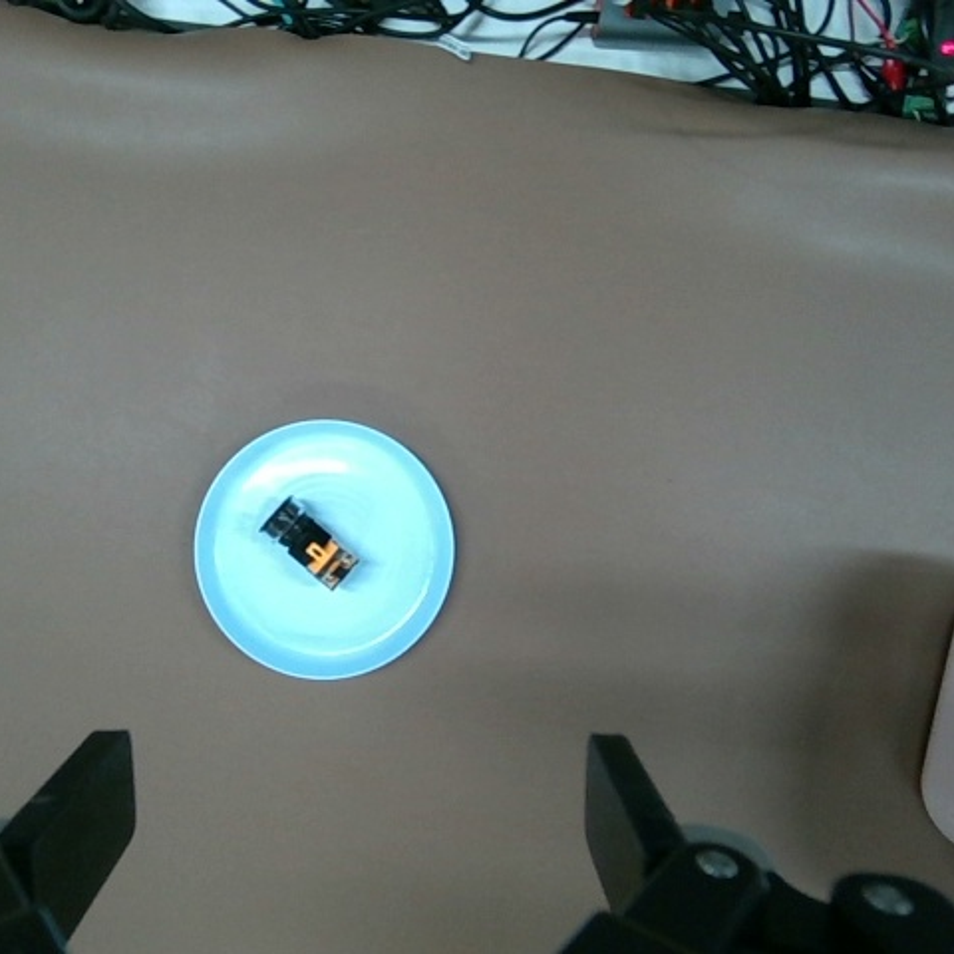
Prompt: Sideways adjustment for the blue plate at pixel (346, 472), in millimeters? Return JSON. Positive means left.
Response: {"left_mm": 35}

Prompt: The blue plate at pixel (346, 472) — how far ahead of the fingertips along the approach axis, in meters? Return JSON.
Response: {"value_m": 0.41}

